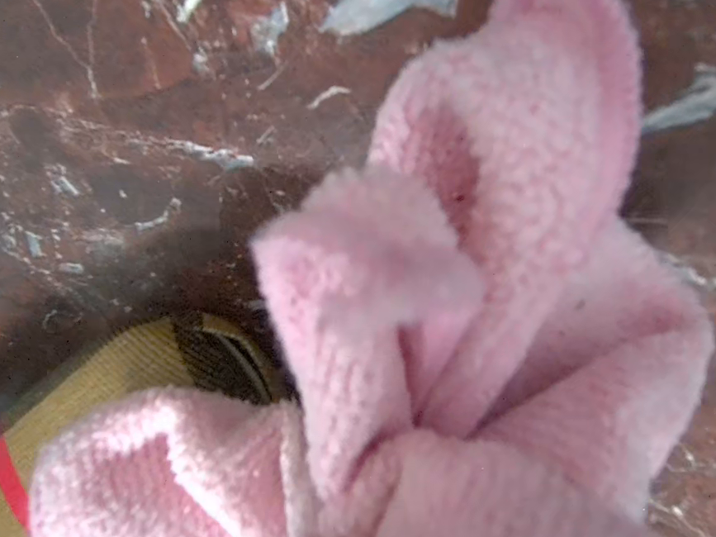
### camera to point column 207, row 457 distance pls
Roughly is fine. Answer in a sentence.
The range from the camera to point column 207, row 457 is 0.10m.

### point column 201, row 237 further from lens than point column 155, row 516
Reply YES or NO.
YES

### In terms of depth, which comes first from the camera: point column 206, row 37 or point column 675, row 25? Answer in a sentence.
Between point column 206, row 37 and point column 675, row 25, the one more in the foreground is point column 675, row 25.

